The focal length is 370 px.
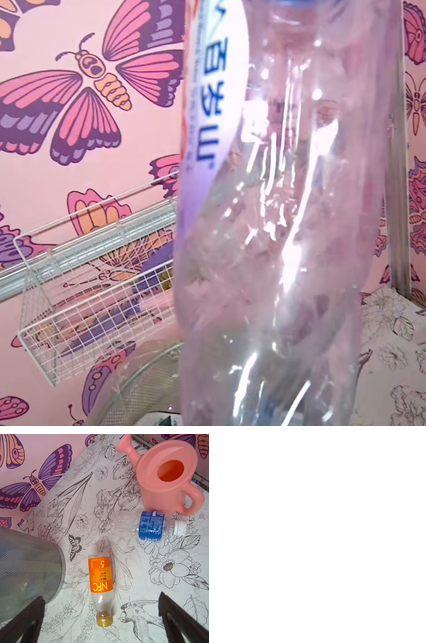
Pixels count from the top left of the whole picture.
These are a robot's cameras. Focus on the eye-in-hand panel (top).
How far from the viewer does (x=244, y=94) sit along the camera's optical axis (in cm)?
7.2

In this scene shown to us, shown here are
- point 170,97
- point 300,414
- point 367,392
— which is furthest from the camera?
point 367,392

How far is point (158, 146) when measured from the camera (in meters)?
0.592

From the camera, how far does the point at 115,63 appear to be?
54.1cm

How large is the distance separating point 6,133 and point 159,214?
8.67 inches

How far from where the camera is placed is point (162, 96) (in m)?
0.574

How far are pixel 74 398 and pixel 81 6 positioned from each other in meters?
0.577

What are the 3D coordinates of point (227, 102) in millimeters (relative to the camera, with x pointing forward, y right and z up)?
(74, 3, 20)

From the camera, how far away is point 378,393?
64.1 cm

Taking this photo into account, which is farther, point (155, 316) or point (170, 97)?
point (170, 97)

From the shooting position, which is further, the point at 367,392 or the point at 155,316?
the point at 367,392

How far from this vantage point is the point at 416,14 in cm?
59.9

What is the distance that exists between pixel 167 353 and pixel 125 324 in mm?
63

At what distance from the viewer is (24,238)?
0.567 meters

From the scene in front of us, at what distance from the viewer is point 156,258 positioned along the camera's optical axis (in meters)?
0.640

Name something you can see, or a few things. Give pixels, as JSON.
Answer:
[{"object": "held bottle", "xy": [274, 242]}]

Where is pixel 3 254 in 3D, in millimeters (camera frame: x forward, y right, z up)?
(563, -288, -56)

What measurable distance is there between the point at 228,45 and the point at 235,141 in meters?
0.017
